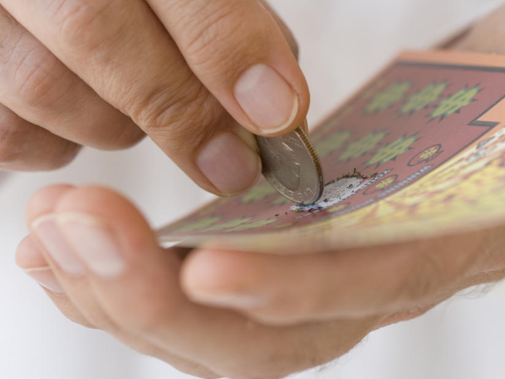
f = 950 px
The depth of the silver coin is 210 mm.
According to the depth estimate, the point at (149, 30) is 198 mm from the camera.
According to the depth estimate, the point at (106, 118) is 219 mm from the camera.
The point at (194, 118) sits 207 mm from the camera.
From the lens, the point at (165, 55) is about 200 mm away.
